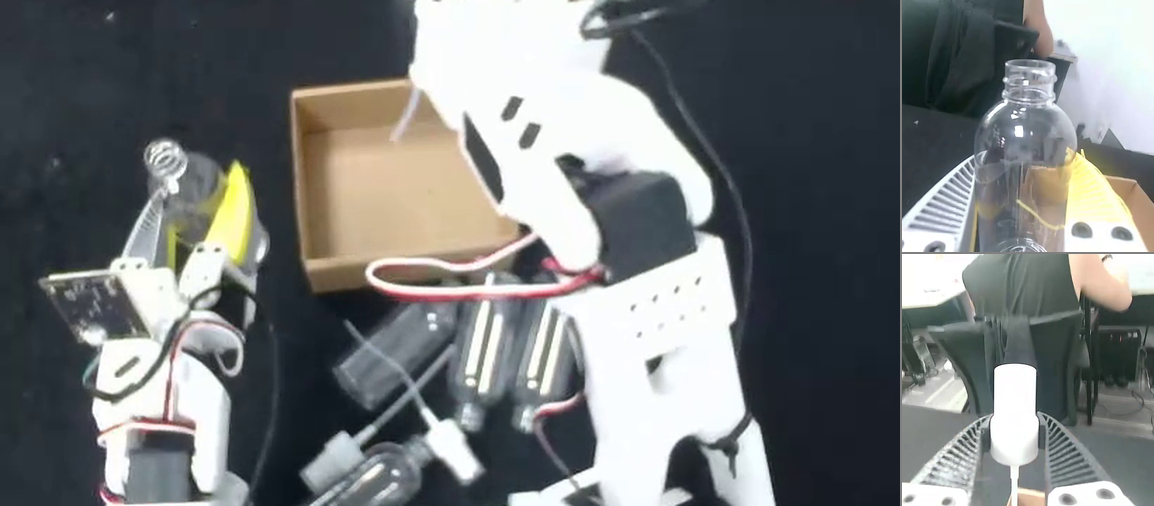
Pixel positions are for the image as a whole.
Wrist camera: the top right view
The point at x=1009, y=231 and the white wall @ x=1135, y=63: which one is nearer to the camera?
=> The point at x=1009, y=231.
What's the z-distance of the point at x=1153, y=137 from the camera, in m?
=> Roughly 1.095 m.
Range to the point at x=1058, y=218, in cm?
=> Roughly 9.9 cm.
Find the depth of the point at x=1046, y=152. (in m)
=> Roughly 0.092 m.
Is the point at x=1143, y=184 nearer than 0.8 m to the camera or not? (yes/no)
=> Yes.
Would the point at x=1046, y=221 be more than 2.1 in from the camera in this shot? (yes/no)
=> Yes.
